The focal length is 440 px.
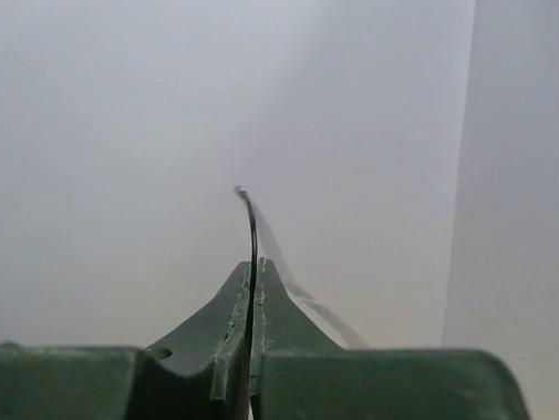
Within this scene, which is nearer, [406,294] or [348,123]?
[348,123]

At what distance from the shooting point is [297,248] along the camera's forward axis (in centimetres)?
77.0

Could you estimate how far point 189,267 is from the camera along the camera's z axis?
719 millimetres

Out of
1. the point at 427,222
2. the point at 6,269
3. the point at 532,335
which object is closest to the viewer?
the point at 6,269

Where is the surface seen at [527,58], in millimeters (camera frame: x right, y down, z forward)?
(373, -228, 660)

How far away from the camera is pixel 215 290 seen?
0.74 metres

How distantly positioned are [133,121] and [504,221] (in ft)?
2.04

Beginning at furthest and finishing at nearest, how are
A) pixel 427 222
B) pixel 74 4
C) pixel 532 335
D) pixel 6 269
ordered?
pixel 427 222 > pixel 532 335 > pixel 6 269 > pixel 74 4

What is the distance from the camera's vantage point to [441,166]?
2.667 feet

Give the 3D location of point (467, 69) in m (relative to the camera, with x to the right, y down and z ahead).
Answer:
(0.332, -0.248, 0.775)

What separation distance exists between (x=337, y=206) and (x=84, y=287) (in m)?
0.43

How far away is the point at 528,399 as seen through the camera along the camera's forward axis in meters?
0.73

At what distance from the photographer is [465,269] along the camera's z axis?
85.4cm

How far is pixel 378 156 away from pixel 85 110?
47.3 centimetres

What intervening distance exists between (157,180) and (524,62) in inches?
23.06

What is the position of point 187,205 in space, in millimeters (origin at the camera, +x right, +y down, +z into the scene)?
(-145, -7, 689)

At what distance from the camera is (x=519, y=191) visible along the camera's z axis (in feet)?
2.32

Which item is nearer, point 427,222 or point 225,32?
point 225,32

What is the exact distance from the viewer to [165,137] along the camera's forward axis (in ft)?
2.13

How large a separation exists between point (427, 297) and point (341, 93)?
0.46 metres

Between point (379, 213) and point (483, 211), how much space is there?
0.19m

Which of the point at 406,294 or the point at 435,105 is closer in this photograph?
the point at 435,105

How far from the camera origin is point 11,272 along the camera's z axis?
63.6 cm
